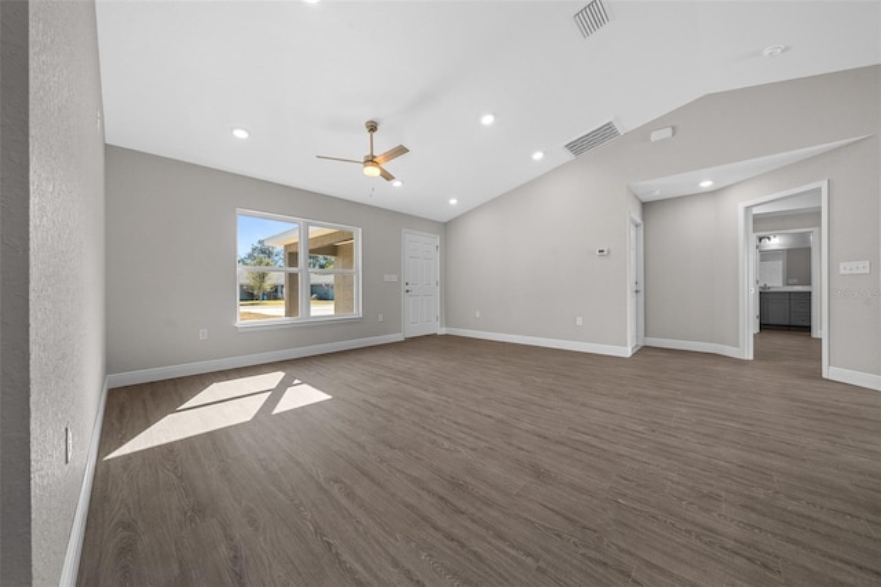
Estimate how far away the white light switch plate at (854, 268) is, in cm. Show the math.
Edges: (838, 268), (870, 267)
Real span ≈ 32.3 cm
Apparent span = sqrt((870 - 838)^2 + (268 - 267)^2) = 32 px
Focal length ≈ 320 px
Distance = focal length * real span / apparent span = 320 * 32.3 / 32 = 323.0 cm
